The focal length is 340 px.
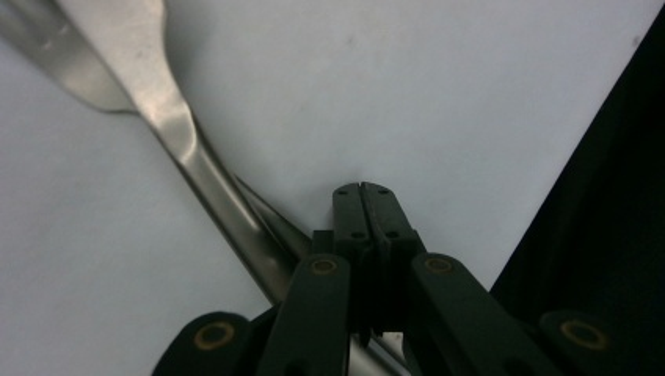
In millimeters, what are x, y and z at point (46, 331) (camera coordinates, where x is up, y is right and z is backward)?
(-40, -81, -95)

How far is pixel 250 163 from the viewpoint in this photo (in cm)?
10.3

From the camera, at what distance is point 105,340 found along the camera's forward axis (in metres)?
0.098

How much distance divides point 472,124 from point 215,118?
83 millimetres

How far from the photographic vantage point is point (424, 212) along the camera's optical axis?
4.49 inches

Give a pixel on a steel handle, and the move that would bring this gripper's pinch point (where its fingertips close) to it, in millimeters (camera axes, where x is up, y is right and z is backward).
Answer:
[168, 102], offset (30, -52, 25)

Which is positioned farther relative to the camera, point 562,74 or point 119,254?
point 562,74

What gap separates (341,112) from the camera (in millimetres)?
107

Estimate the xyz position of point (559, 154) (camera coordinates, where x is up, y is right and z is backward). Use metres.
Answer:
(0.012, 0.082, -0.122)

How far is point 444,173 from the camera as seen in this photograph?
115 millimetres

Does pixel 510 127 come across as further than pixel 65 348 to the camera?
Yes

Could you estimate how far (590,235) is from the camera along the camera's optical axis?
0.586 ft

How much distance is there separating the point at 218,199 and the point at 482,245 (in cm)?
8.9

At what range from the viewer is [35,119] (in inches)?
3.62

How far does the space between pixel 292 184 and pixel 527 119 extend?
0.085 meters

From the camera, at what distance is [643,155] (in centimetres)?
17.2

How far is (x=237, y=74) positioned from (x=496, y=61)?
0.086 metres
